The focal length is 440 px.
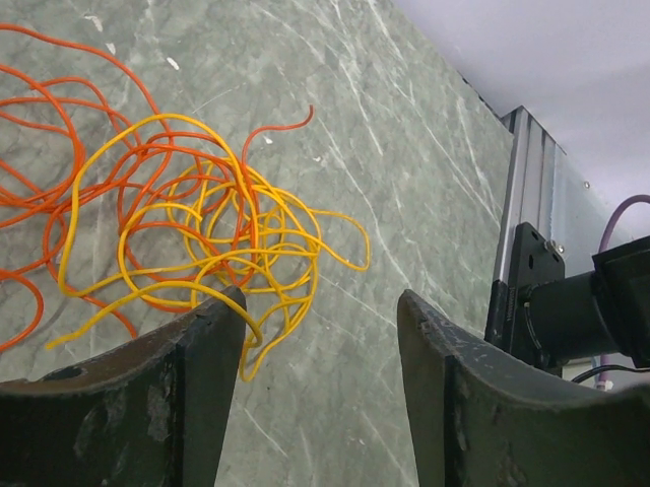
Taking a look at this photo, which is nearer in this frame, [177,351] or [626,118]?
[177,351]

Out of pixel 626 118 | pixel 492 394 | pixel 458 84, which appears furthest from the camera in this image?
pixel 626 118

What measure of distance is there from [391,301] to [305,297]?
0.222 ft

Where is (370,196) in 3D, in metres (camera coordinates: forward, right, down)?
(0.306, 0.032, -0.033)

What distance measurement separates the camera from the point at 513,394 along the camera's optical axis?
0.211ft

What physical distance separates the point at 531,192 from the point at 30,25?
43.5cm

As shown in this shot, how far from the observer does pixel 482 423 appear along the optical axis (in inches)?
2.52

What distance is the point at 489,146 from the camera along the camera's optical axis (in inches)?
17.39

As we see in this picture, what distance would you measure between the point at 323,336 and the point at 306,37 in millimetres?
224

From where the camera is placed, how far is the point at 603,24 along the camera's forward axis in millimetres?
435

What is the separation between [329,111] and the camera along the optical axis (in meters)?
0.313

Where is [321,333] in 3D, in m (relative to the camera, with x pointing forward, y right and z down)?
(0.242, -0.002, 0.050)

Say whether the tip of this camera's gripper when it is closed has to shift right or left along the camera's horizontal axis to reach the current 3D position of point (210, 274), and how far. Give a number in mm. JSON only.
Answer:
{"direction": "left", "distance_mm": 54}

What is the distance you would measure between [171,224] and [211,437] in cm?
12.2

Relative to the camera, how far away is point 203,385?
0.105 meters

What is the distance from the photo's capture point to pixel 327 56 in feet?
1.102

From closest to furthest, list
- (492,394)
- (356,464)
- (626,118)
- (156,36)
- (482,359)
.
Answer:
(492,394)
(482,359)
(356,464)
(156,36)
(626,118)

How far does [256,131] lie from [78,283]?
5.22 inches

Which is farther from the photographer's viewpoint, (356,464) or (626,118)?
(626,118)

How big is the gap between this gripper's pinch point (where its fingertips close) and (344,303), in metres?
0.112

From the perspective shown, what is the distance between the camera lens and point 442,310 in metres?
0.308

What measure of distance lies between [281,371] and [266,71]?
0.192 metres

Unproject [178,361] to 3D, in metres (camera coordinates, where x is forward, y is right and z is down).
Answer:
(0.088, -0.029, 0.024)

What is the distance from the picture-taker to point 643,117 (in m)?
0.487

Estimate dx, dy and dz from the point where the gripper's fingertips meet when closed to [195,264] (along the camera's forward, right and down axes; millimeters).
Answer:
(61, -60, -8)

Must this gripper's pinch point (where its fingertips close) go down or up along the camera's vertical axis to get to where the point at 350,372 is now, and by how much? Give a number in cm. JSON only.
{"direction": "down", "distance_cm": 5.4}
